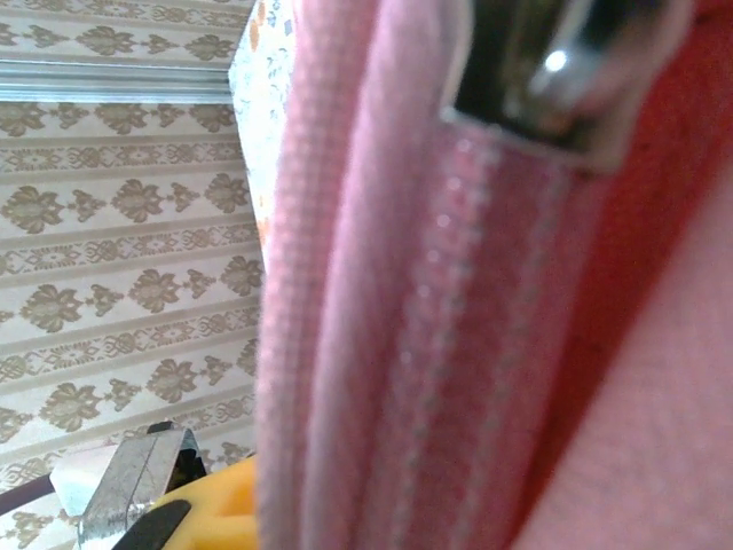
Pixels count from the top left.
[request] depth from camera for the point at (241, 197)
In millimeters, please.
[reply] 764 millimeters
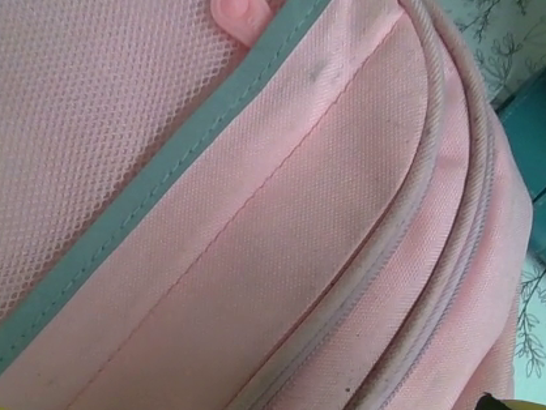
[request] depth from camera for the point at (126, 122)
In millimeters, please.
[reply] 143 millimeters
